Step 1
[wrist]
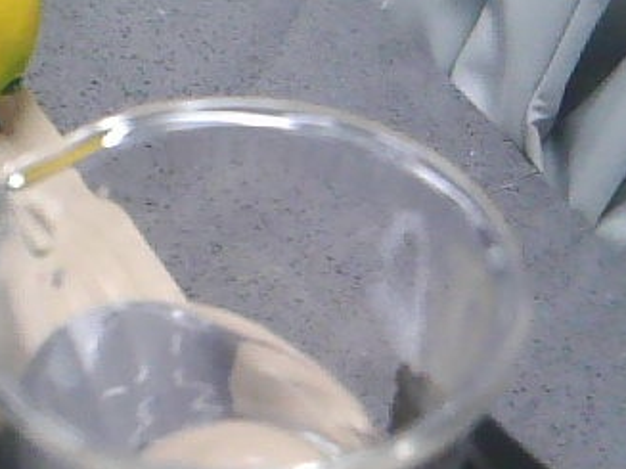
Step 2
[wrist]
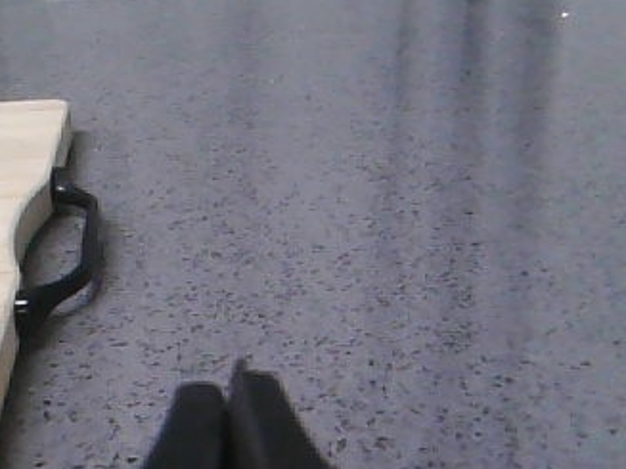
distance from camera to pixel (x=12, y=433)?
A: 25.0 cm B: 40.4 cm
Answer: A
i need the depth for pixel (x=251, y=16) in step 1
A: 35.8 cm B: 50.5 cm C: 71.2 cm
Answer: B
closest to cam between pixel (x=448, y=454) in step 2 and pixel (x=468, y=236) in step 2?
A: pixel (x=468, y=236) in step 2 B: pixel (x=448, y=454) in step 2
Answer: B
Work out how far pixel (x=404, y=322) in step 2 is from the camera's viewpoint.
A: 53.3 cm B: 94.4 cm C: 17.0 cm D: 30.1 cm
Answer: D
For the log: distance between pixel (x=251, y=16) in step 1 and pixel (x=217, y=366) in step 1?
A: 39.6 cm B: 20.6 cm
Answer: A
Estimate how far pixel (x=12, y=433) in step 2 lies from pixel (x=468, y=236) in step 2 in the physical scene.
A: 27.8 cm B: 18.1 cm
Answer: B
